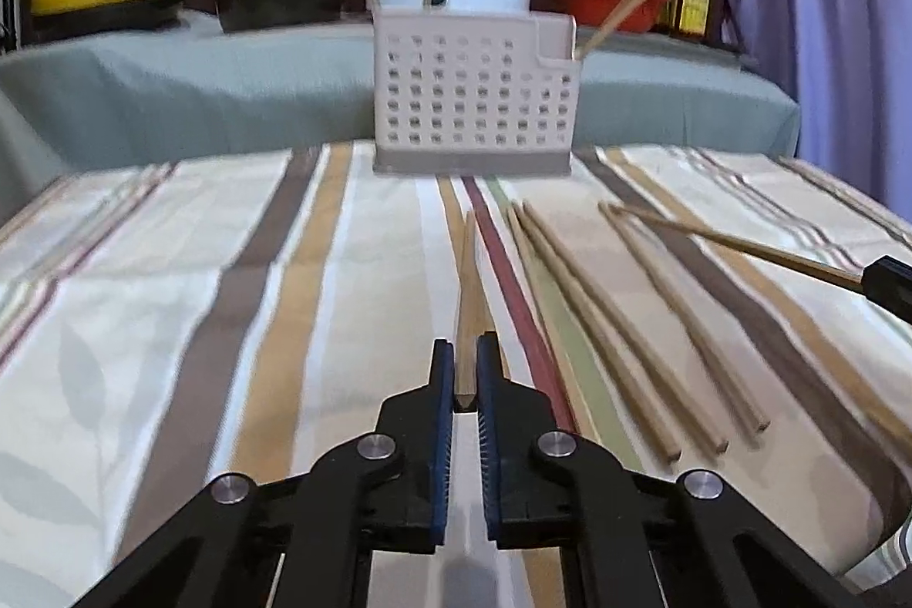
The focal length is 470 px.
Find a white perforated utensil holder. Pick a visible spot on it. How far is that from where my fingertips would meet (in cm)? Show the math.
Where the fingertips would meet: at (462, 359), depth ≈ 13.1 cm
White perforated utensil holder: at (476, 95), depth ≈ 39.0 cm
Ahead = object depth - fingertip depth = 39.0 - 13.1 = 25.9 cm
Right of the fingertips ≈ 1.2 cm
Down from the fingertips ≈ -15.5 cm
Total distance = sqrt(ahead^2 + right^2 + down^2) = sqrt(25.9^2 + 1.2^2 + (-15.5)^2) = 30.2 cm
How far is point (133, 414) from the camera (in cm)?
15.7
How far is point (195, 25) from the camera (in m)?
0.697
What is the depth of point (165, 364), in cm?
18.7
